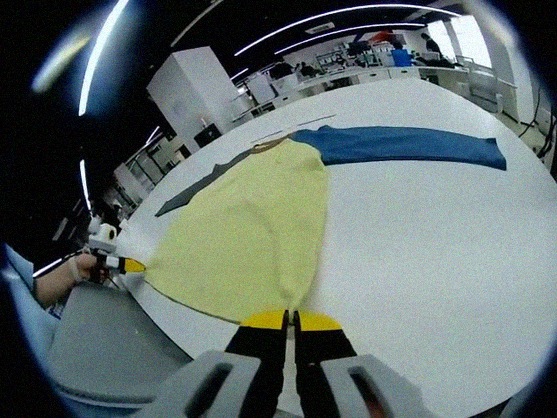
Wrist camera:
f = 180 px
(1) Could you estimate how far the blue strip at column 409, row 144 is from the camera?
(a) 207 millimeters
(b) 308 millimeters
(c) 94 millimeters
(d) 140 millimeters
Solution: a
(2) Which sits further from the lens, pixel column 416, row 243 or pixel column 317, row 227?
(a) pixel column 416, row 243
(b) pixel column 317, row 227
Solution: b
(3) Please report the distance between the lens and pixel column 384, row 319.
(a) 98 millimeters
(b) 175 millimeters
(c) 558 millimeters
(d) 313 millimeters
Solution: a
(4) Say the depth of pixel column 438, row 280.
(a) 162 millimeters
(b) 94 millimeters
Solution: b
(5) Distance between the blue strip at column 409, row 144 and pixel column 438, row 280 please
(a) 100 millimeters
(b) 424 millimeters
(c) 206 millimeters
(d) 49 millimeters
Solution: c
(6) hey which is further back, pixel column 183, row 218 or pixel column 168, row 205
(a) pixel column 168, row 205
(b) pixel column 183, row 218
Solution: a
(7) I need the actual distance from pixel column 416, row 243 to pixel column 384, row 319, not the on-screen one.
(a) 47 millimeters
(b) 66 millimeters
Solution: b
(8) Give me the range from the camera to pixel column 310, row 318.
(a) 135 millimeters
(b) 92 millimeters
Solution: b
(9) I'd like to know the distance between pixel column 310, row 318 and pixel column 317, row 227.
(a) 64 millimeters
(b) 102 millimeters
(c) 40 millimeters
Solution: b
